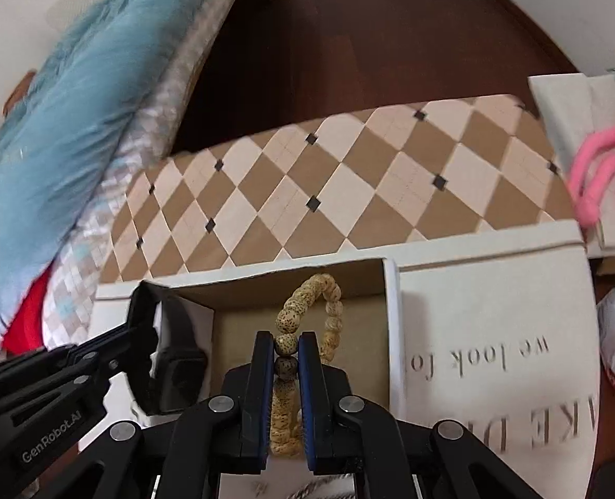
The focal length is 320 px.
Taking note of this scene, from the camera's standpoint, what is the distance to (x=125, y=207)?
1.409 ft

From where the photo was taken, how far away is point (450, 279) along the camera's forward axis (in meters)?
0.234

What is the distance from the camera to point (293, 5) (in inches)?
55.18

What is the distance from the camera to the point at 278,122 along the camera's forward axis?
1032mm

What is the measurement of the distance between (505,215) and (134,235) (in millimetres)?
434

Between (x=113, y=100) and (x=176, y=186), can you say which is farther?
(x=113, y=100)

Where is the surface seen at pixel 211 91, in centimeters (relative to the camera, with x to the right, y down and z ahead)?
(-41.8, -71.4, 127.3)

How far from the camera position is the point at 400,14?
1.071m

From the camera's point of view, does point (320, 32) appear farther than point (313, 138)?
Yes

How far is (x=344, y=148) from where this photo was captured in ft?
1.042

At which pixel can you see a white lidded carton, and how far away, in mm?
[496,322], 208 mm

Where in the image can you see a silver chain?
[324,494]

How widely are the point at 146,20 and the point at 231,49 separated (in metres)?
1.047

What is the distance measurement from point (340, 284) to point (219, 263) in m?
0.145

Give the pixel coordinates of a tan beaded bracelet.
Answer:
(310, 296)

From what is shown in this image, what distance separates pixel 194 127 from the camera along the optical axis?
1202 millimetres

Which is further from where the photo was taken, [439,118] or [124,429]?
[439,118]

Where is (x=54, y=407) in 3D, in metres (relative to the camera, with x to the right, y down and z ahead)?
(-0.090, 0.057, 0.078)

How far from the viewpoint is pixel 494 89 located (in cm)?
78.5

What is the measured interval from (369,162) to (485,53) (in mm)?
997
